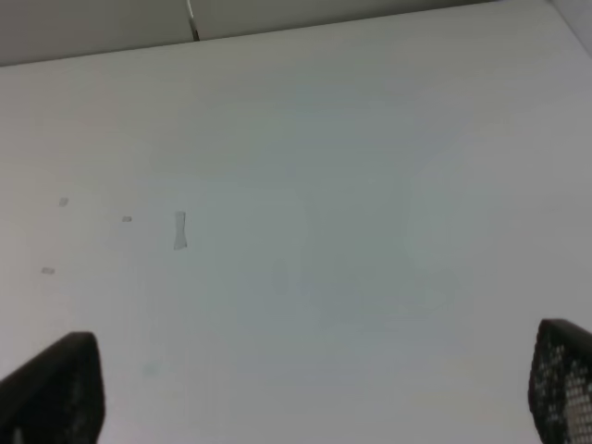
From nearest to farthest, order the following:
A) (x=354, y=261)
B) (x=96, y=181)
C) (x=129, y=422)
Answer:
(x=129, y=422) → (x=354, y=261) → (x=96, y=181)

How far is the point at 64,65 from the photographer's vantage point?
64.6cm

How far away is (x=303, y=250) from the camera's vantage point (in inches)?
18.13

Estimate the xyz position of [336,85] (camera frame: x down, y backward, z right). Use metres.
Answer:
(-0.144, -0.594, 0.040)

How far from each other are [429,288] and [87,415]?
14.19 inches

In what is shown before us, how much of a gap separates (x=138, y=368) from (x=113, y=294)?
0.229 feet

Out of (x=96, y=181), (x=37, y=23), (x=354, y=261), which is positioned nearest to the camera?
(x=354, y=261)

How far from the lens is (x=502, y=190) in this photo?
0.488 metres

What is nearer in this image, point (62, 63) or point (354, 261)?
point (354, 261)

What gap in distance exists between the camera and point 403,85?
58.6 cm

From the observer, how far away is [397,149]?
0.528 m

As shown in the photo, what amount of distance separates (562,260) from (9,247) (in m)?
0.450

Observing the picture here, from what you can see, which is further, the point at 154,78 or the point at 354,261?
the point at 154,78

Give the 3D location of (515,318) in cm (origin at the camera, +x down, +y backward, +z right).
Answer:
(6.9, -41.0, 15.7)

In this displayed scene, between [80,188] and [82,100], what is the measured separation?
13.1 cm

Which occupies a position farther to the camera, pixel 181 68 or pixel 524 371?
pixel 181 68

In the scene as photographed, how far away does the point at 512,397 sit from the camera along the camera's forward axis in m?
0.374

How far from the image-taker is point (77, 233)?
0.487 metres

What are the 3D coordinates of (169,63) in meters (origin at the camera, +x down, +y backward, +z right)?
(-0.179, -0.636, -0.144)

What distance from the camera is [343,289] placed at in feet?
1.426

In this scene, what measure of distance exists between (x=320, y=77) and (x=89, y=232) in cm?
28.7

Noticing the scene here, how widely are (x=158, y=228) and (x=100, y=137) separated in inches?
5.59

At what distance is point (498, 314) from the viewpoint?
0.413 metres
